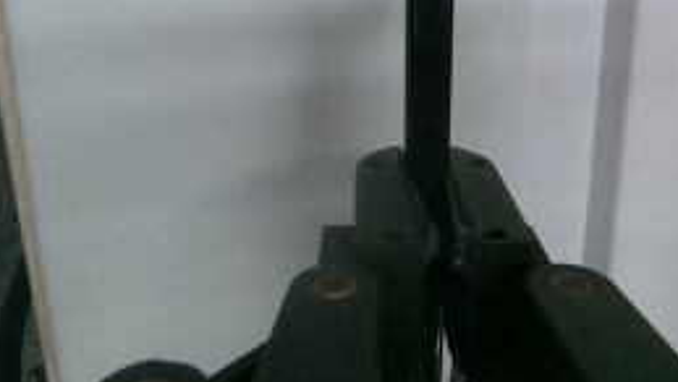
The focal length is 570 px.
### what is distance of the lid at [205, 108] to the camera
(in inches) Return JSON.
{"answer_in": 7.2}

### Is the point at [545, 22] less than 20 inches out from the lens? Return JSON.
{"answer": true}

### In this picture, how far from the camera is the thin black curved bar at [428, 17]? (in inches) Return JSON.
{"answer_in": 3.4}

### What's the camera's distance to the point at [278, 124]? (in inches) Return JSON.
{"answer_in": 7.3}

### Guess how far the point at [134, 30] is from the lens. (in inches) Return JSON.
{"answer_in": 6.8}

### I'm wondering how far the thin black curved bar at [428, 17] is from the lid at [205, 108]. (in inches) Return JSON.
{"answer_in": 4.4}

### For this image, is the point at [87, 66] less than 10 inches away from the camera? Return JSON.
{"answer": true}

